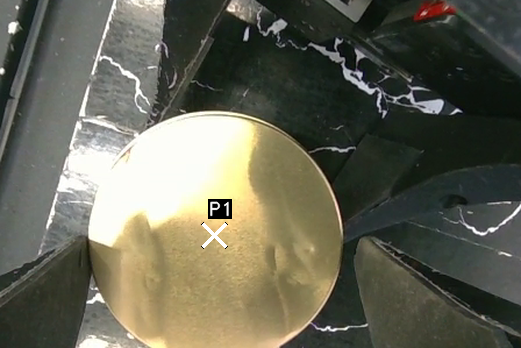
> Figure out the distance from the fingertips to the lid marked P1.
0.4 in
